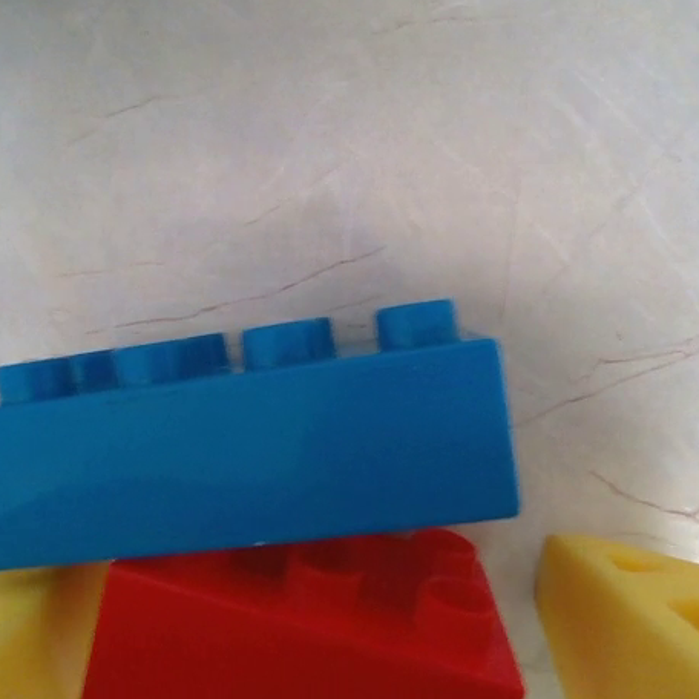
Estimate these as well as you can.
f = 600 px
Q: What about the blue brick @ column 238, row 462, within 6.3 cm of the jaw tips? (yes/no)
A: yes
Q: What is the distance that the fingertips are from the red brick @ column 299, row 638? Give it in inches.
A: approximately 1.1 in
